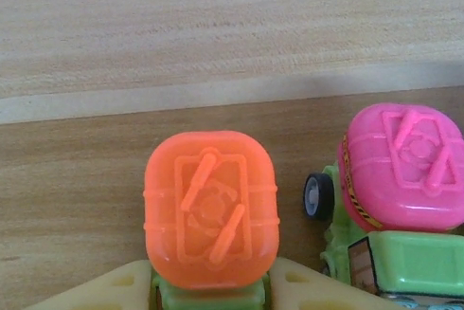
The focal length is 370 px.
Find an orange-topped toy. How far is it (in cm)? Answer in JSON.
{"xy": [210, 193], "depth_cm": 6.9}
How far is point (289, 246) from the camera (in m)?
0.102
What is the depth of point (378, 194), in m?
0.075
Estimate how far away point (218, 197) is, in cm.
6.9
